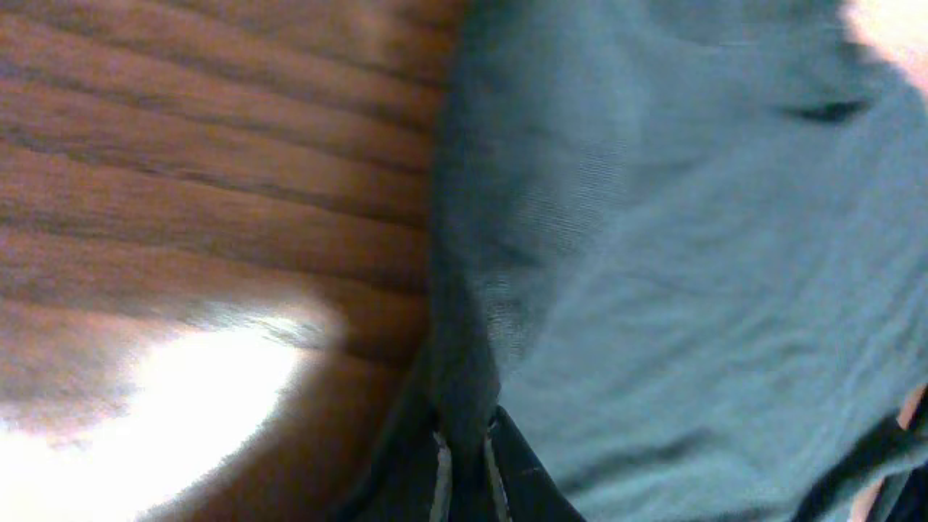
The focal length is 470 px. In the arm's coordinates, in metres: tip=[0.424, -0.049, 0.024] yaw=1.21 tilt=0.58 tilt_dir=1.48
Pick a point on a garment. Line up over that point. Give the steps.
Garment: at (682, 183)
Going straight down, the gripper lands at: (397, 359)
Offset right in the picture: about 0.106 m
Offset up in the picture: about 0.039 m
Picture right, in the arm's axes = (cos(yaw), sin(yaw)) = (cos(1.21), sin(1.21)) = (0.353, 0.936)
Picture up, in the arm's axes = (-sin(yaw), cos(yaw)) = (-0.936, 0.353)
Move = offset right * picture right + offset up * picture up = 0.106 * (0.353, 0.936) + 0.039 * (-0.936, 0.353) = (0.001, 0.113) m
Goal = tip + move = (0.424, -0.049) + (0.001, 0.113) = (0.425, 0.064) m
Length of the move = sqrt(0.001^2 + 0.113^2) = 0.113 m
Lined up before moving (within 0.02 m)? 0.113 >= 0.02, so no
